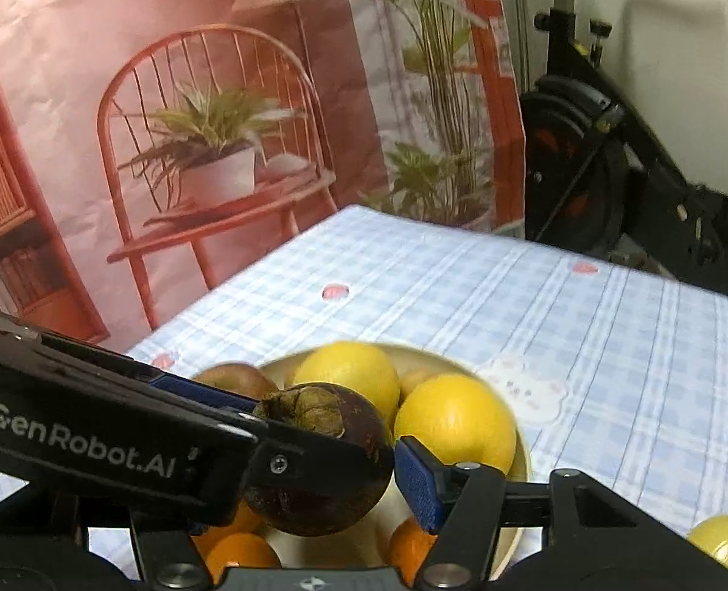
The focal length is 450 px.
Tell me how far into the scene the surface at 539,239 sits, measured from the camera.

About 1.213 m from the camera.

distance camera the surface at 146,112

Maybe 0.664 m.

Which of these two is further from the camera: the surface at 637,88, the surface at 699,315?

I'd go with the surface at 637,88.

Camera distance of the surface at 117,294?

0.759 m or so.

Looking at this photo, what's the depth of the surface at 677,190?

Somewhere near 0.615 m.

Quick one: depth of the surface at 26,431?

Approximately 0.055 m.

how far is the surface at 26,431 from the surface at 677,190 in real life

Estimated: 0.832 m.

